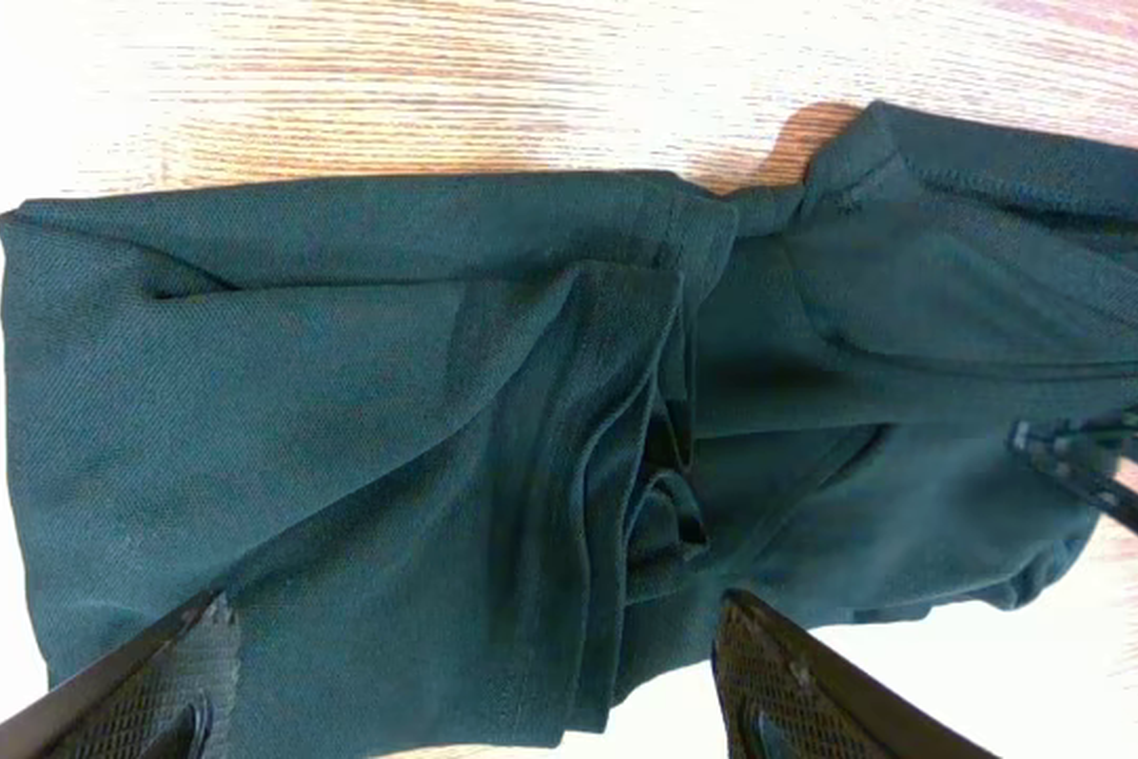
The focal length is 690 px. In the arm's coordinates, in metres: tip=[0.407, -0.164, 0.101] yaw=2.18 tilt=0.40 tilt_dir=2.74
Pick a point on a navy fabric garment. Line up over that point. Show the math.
Navy fabric garment: at (483, 412)
Spot straight below the gripper: (361, 428)
Gap right in the picture ≈ 0.034 m
Gap up in the picture ≈ 0.000 m
Picture right, in the arm's axes = (cos(yaw), sin(yaw)) = (cos(2.18), sin(2.18)) = (-0.572, 0.820)
Picture up, in the arm's axes = (-sin(yaw), cos(yaw)) = (-0.820, -0.572)
Move = gap right · picture right + gap up · picture up = 0.034 · (-0.572, 0.820) + 0.000 · (-0.820, -0.572) = (-0.019, 0.028) m
New position = tip + move = (0.407, -0.164) + (-0.019, 0.028) = (0.388, -0.136) m
Length of the move = √((-0.019)² + 0.028²) = 0.034 m
Lined up before the move (within 0.02 m)? 0.034 ≥ 0.02, so no
